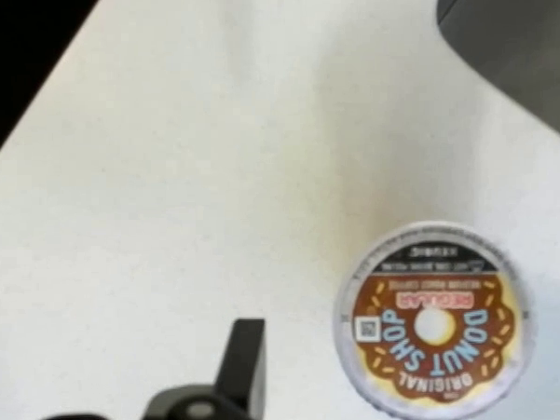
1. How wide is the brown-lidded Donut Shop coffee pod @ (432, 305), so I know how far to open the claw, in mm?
47 millimetres
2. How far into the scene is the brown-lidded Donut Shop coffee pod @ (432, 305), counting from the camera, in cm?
16.3 centimetres
